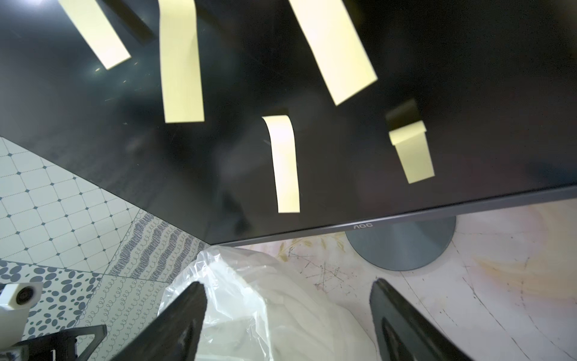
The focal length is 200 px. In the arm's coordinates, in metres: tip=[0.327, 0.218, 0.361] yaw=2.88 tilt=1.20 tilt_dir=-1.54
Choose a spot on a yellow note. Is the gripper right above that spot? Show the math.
Yellow note: at (85, 13)
Where the gripper would land: (418, 326)
Gap right in the image ≈ -0.047 m
Gap up in the image ≈ 0.115 m
Image right, in the arm's axes = (cos(yaw), sin(yaw)) = (cos(2.88), sin(2.88)) = (-0.966, 0.259)
Image up, in the arm's axes = (-sin(yaw), cos(yaw)) = (-0.259, -0.966)
Move = gap right × image right + gap up × image up = -0.047 × (-0.966, 0.259) + 0.115 × (-0.259, -0.966) = (0.016, -0.123) m
Goal = tip + move = (0.327, 0.218) + (0.016, -0.123) = (0.343, 0.095) m
Length of the move = √(0.016² + (-0.123)²) = 0.124 m
Lined up (within 0.02 m)? 0.124 ≥ 0.02, so no
